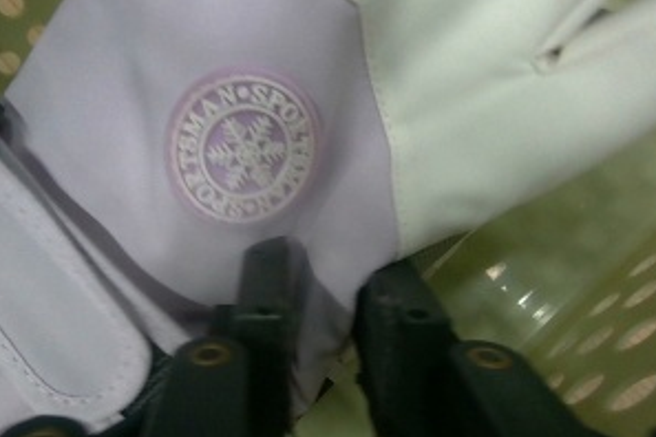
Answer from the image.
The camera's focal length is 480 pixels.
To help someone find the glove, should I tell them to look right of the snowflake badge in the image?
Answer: yes
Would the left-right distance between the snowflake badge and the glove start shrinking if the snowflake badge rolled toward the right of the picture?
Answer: yes
